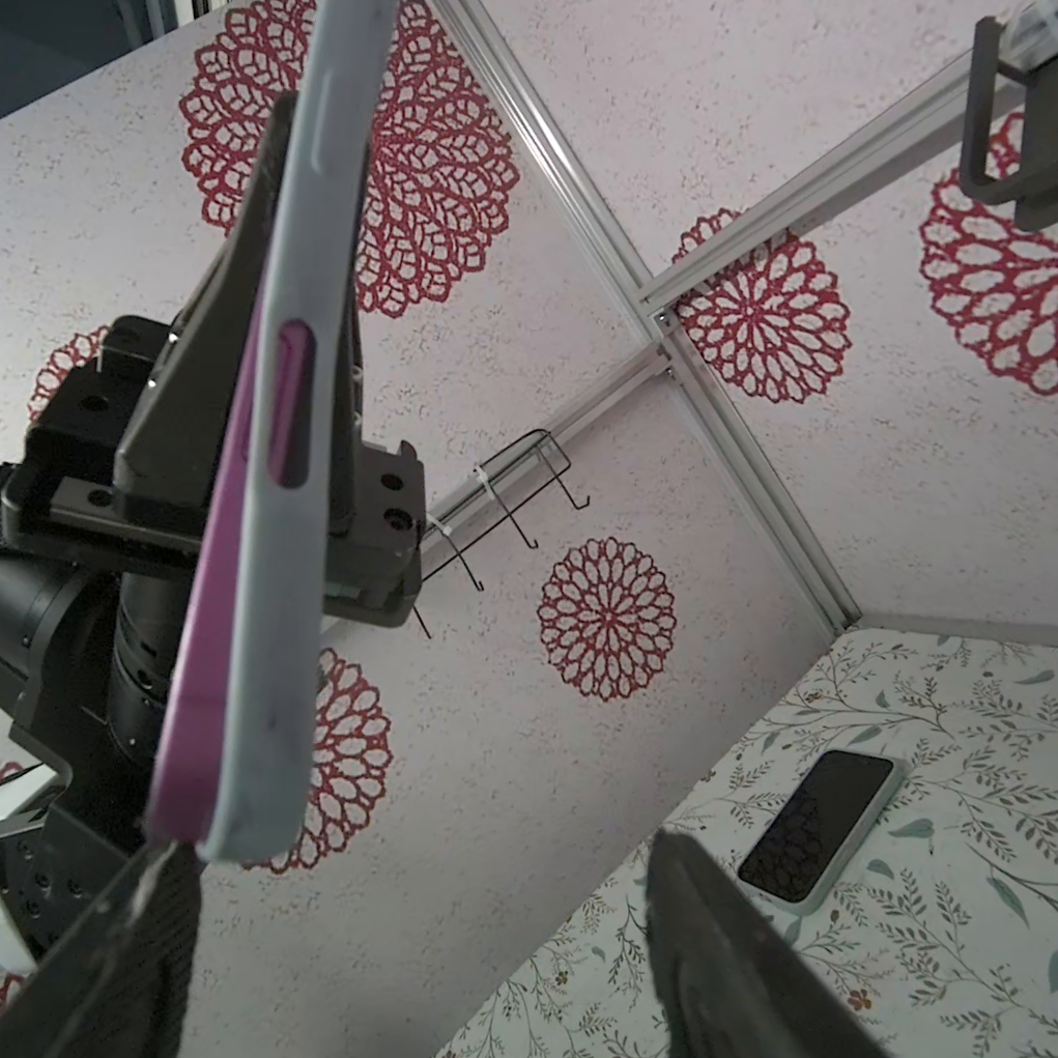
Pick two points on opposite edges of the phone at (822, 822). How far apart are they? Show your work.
True span ≈ 6.4 cm
Edges: (789, 798), (856, 847)
Span in the image = √((856 - 789)² + (847 - 798)²) = 83 px
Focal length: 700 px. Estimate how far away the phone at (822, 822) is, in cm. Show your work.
Depth = focal length · true span / span in the image = 700 · 6.4 / 83 = 54.0 cm
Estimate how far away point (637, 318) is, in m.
0.83
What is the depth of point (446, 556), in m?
0.74
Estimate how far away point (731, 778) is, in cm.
69.7
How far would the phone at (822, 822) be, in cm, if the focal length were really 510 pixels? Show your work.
Depth = focal length · true span / span in the image = 510 · 6.4 / 83 = 39.3 cm
